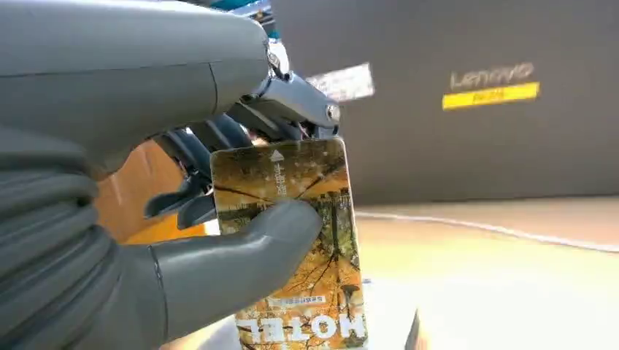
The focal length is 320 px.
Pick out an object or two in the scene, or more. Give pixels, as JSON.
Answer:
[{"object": "card", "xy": [321, 262]}]

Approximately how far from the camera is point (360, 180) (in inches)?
14.77
